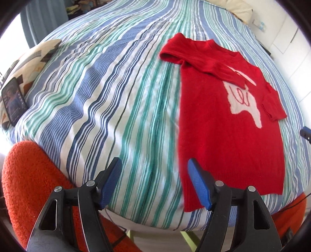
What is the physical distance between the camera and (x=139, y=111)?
0.197 metres

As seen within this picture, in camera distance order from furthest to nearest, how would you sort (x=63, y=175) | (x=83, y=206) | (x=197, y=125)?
(x=197, y=125) → (x=63, y=175) → (x=83, y=206)

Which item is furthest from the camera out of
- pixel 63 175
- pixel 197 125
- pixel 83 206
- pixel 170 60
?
pixel 170 60

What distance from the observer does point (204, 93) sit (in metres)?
0.226

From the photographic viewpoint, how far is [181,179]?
0.156 metres

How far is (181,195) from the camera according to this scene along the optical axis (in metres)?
0.149

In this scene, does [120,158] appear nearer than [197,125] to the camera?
Yes

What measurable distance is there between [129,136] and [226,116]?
19.1cm

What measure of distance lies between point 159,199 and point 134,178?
4.5 centimetres

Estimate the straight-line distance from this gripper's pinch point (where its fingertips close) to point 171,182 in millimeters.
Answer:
52

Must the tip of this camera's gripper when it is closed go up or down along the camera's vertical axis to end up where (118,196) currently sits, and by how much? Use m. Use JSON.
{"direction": "down", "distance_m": 0.059}

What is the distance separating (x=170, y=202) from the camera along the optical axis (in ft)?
0.476

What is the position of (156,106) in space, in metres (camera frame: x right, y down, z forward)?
(0.003, -0.037, 0.204)

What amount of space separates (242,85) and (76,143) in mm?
415

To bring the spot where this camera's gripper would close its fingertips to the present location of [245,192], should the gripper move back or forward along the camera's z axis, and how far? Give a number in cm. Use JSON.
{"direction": "back", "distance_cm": 7.1}

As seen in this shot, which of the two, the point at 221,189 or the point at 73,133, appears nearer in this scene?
the point at 221,189

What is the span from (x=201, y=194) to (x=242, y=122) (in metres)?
0.212

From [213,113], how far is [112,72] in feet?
0.748

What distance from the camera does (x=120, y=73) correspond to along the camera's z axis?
0.755 ft

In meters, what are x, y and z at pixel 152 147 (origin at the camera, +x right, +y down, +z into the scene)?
(-0.003, 0.028, 0.173)

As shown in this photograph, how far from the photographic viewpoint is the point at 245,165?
17.0 centimetres

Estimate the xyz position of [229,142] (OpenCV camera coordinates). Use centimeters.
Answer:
(13.7, 2.5, 18.6)

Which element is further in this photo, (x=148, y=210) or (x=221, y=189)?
(x=148, y=210)

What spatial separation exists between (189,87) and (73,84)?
255mm

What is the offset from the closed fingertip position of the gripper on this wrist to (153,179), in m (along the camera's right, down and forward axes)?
(0.000, 0.036, 0.023)

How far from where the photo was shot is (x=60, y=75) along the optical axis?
22.1 centimetres

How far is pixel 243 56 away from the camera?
0.360 m
